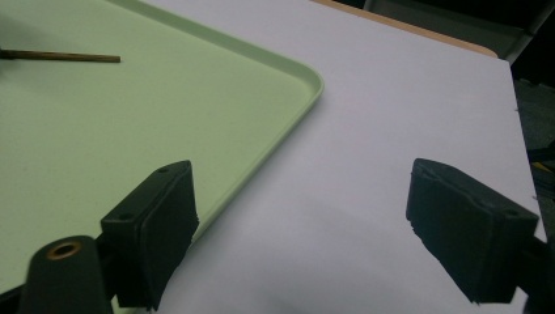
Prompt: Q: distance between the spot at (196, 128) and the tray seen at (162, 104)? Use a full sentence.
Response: The distance separating the spot at (196, 128) and the tray seen at (162, 104) is roughly 3.9 cm.

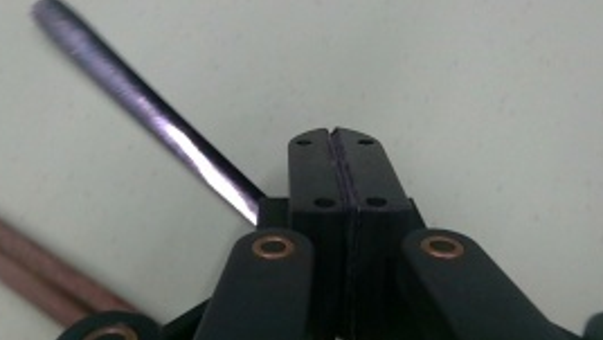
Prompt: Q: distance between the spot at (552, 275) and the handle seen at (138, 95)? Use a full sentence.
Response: The distance separating the spot at (552, 275) and the handle seen at (138, 95) is roughly 10.7 cm.

